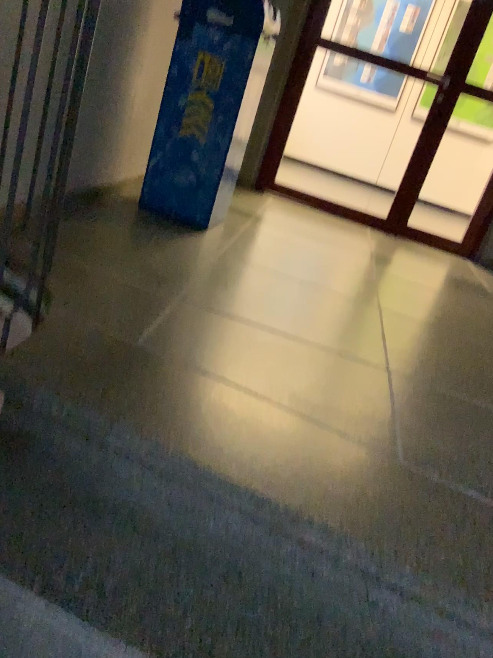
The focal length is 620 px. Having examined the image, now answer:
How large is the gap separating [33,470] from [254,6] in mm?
2181

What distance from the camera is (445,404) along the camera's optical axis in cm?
191

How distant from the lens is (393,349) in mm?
2225

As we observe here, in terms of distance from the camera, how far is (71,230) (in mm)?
2366

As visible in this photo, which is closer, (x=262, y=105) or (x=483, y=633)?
(x=483, y=633)

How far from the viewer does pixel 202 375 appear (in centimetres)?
160

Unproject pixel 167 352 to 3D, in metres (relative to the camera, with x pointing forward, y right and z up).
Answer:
(1.66, -0.21, -0.06)

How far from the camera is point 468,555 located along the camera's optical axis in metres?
1.23

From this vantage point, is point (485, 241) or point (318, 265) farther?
point (485, 241)

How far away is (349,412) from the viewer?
165 cm

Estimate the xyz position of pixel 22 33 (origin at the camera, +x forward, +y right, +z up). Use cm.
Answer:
(172, -63, 82)

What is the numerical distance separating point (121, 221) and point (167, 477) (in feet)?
5.34

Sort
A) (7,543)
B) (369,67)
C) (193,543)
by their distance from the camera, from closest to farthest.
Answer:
1. (7,543)
2. (193,543)
3. (369,67)

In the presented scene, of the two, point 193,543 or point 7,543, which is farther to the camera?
point 193,543

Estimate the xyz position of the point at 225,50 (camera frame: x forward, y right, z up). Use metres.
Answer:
(2.71, -0.09, 1.22)

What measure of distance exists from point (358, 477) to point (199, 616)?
0.47m

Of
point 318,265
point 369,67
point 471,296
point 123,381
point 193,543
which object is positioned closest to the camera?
point 193,543

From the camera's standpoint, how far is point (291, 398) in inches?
63.9

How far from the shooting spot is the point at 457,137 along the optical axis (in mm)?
4262

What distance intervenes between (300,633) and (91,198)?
224 cm

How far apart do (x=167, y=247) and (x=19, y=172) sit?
90 centimetres

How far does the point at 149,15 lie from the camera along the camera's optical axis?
116 inches

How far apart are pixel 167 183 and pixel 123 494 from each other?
1.93 m
